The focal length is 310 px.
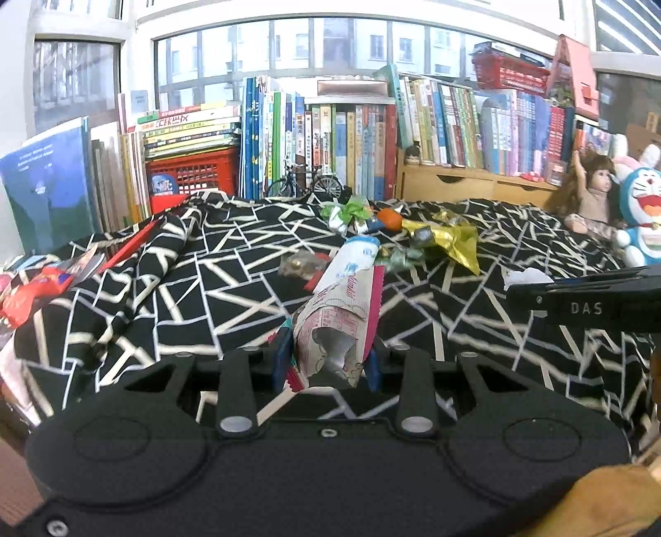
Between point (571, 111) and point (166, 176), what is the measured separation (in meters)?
1.069

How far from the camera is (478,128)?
2.204 feet

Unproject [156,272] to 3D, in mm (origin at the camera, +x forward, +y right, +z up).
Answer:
(385, -239, -16)

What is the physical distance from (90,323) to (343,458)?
13.31 inches

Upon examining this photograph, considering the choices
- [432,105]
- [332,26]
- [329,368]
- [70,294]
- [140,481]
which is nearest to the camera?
[140,481]

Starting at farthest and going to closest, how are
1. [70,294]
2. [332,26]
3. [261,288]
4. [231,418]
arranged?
[332,26] → [261,288] → [70,294] → [231,418]

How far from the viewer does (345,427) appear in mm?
60

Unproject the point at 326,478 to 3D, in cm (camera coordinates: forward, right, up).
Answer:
(4.5, 0.0, -3.9)

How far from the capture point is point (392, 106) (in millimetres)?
611

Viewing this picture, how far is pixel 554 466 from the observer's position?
0.120ft

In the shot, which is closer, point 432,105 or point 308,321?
point 308,321

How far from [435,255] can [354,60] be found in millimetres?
681

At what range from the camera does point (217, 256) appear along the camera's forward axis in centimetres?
46.9

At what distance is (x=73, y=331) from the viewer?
23.7 centimetres

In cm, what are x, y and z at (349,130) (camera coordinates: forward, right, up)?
(66.4, 5.0, 29.7)

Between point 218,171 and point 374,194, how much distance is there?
14.46 inches

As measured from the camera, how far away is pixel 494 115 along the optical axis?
60.9 centimetres

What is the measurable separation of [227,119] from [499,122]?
0.634m

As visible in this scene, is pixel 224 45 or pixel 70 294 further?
pixel 224 45

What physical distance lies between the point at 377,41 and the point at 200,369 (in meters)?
0.976

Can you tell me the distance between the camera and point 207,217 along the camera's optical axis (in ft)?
1.895

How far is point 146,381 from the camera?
75 millimetres

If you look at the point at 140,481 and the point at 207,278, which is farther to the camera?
the point at 207,278
